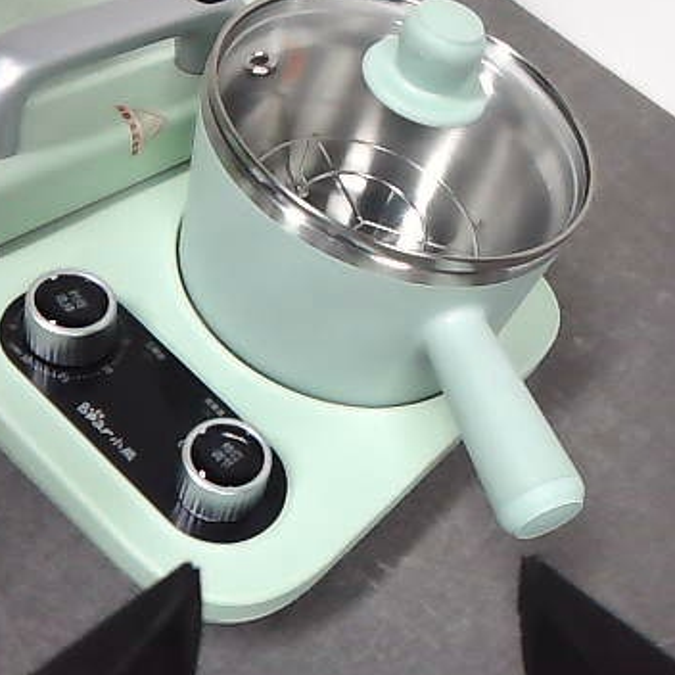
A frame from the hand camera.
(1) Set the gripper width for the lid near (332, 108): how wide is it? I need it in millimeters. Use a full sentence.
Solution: In reality, the lid near (332, 108) is 100mm wide.
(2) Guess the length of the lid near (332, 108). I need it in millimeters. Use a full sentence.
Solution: The longest visible dimension of the lid near (332, 108) is 156mm.
